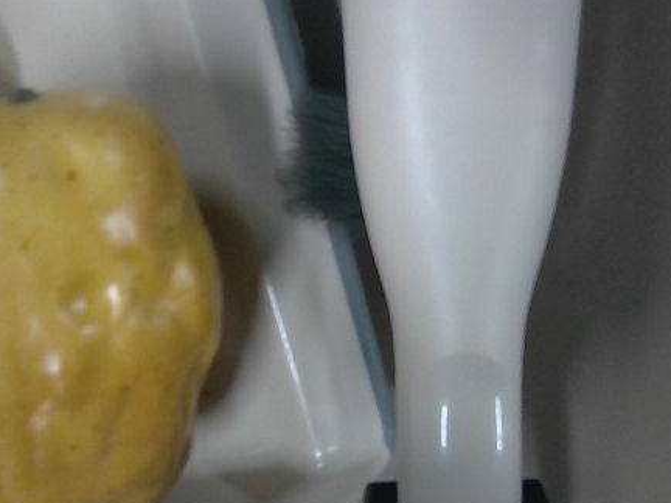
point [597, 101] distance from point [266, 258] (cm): 9.7
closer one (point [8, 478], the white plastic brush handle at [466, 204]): white plastic brush handle at [466, 204]
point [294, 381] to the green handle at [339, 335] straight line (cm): Not in the image
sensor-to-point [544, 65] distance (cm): 11.8
